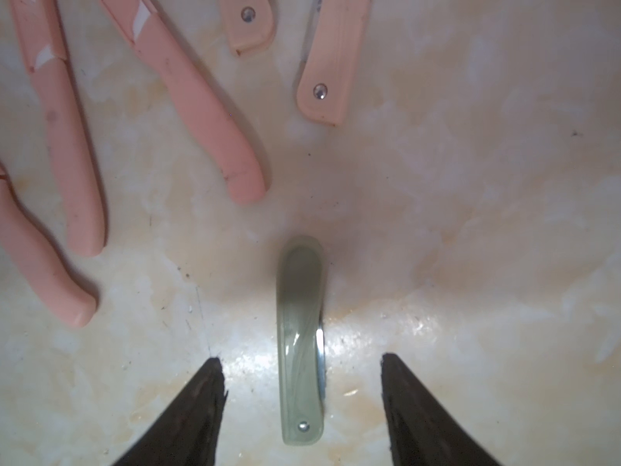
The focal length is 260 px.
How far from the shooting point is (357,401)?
13.9cm

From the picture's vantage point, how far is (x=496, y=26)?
0.373ft

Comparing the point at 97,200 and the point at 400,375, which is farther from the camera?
the point at 97,200

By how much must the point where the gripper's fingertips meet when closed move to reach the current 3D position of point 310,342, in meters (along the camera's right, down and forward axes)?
(0.004, 0.003, 0.041)

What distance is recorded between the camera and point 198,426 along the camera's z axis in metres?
0.074

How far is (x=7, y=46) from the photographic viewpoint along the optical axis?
12.5cm

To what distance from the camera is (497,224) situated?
0.407 ft

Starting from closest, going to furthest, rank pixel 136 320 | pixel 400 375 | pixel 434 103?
pixel 400 375, pixel 434 103, pixel 136 320

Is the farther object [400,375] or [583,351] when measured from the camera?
[583,351]

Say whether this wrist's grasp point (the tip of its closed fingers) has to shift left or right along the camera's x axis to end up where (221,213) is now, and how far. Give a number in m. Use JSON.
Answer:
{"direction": "left", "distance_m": 0.041}

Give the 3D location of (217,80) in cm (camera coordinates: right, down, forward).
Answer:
(-4.5, -6.8, 12.1)

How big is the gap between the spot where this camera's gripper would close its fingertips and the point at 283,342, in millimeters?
43

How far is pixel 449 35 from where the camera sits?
4.53 inches

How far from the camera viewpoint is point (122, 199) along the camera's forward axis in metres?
0.132

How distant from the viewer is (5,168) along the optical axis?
13.4cm

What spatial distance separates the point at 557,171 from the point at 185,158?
0.171m

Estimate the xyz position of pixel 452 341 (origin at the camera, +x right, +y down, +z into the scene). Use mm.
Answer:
(69, 49, 132)

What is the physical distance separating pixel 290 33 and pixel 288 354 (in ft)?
0.479

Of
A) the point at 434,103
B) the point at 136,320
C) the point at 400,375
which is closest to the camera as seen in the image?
the point at 400,375

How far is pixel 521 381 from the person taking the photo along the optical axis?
0.435 ft

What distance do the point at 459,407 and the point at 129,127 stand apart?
0.698 ft

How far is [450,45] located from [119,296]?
0.201 metres

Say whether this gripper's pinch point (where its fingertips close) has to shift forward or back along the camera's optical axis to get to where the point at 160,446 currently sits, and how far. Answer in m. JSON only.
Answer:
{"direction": "back", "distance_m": 0.038}

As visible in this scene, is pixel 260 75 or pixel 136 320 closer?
pixel 260 75

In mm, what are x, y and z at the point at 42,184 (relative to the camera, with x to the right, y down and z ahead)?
(-146, -25, 134)

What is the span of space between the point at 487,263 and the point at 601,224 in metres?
0.049
